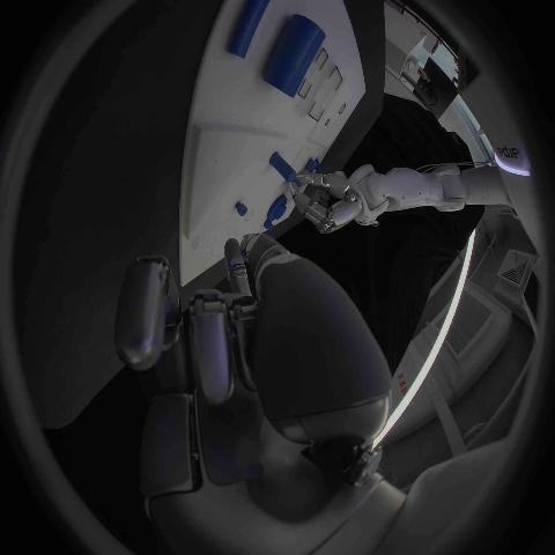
the spot at pixel (249, 216) camera range: 281 mm.
range the spot at pixel (325, 139) to the spot at pixel (195, 169): 300 mm.
distance camera to the spot at pixel (195, 169): 112 mm.
the spot at pixel (283, 131) range from camera: 181 mm.
range to the spot at pixel (311, 134): 233 mm.
the spot at pixel (325, 139) vs the spot at pixel (306, 104) farther: The spot at pixel (325, 139).
estimated depth of the spot at pixel (169, 132): 84 mm.
